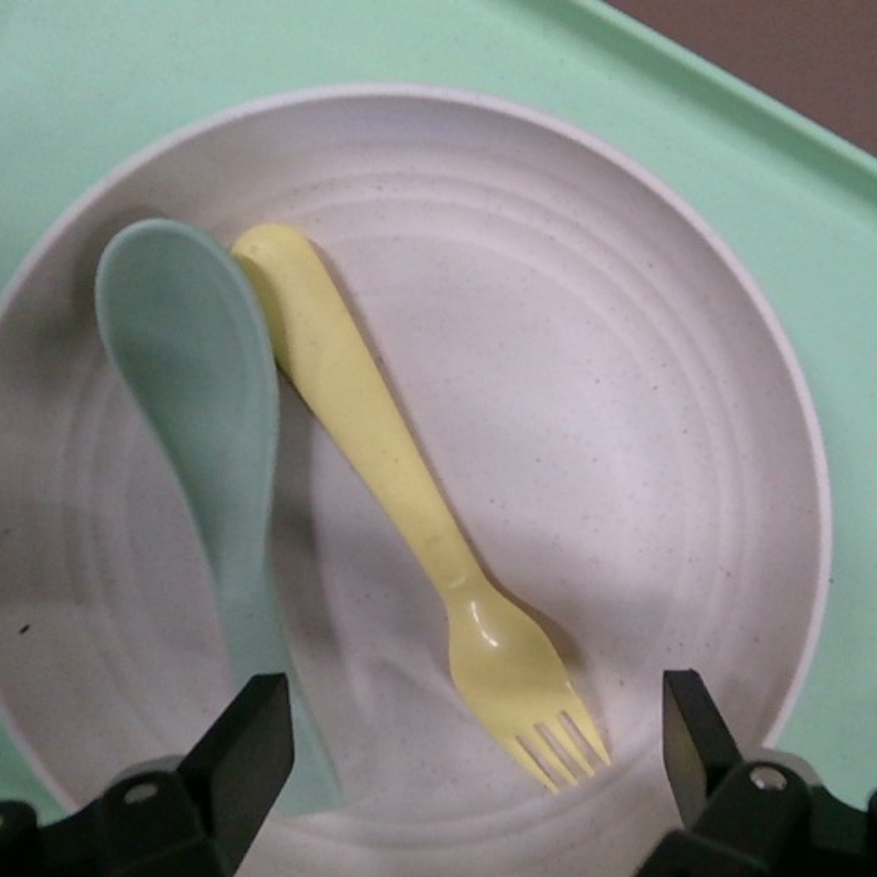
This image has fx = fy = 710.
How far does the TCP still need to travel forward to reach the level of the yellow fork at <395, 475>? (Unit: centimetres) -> 1.3
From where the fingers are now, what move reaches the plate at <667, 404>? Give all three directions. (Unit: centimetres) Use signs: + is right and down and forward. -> (+4.7, -6.7, +2.2)
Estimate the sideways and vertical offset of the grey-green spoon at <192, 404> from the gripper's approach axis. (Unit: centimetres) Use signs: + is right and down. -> (-6.5, -6.8)
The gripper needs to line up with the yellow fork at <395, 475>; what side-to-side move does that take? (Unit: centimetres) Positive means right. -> -2.0
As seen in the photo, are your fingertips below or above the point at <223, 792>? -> above
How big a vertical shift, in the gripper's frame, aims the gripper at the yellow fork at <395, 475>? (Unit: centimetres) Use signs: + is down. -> -5.0
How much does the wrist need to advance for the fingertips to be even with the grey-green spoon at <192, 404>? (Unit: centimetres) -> 0.6
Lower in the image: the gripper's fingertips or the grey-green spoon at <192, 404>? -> the gripper's fingertips
